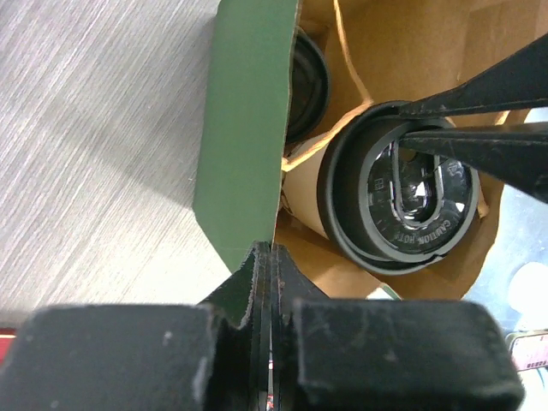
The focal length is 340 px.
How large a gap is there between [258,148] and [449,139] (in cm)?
7.7

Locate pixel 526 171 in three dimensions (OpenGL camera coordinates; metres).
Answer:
(0.073, 0.010, -0.096)

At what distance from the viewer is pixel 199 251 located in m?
0.393

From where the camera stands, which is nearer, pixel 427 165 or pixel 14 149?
pixel 427 165

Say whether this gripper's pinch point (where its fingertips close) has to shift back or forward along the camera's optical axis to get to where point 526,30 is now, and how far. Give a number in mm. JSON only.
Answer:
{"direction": "forward", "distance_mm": 19}

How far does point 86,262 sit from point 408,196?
1.099 ft

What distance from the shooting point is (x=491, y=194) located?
178mm

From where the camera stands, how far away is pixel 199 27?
345 millimetres

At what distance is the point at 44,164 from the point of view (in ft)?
1.064

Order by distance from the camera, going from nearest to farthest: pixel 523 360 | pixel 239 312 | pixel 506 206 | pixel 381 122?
pixel 239 312, pixel 381 122, pixel 506 206, pixel 523 360

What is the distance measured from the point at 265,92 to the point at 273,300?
0.307 feet

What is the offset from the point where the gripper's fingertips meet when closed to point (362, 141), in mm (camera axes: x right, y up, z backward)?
(43, 48, -4)

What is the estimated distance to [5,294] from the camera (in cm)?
33.6

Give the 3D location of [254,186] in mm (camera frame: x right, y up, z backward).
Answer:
(-9, 10, -155)

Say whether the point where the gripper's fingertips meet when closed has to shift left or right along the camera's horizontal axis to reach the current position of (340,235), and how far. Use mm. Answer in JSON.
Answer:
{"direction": "right", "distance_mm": 35}

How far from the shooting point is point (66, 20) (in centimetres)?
30.7

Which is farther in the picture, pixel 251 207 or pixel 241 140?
pixel 241 140

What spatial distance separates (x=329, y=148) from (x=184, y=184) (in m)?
0.245

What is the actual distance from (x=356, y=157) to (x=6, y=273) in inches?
14.39

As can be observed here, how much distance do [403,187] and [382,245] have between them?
29mm

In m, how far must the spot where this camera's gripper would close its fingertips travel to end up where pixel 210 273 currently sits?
0.271

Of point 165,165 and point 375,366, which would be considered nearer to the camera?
point 375,366

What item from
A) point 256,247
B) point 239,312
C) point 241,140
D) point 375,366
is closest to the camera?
point 375,366

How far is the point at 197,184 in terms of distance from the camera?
13.74 inches

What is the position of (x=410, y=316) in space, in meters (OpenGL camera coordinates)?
(0.014, -0.011, -0.034)

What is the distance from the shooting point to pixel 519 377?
0.031 metres

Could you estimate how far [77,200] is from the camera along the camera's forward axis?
0.340m
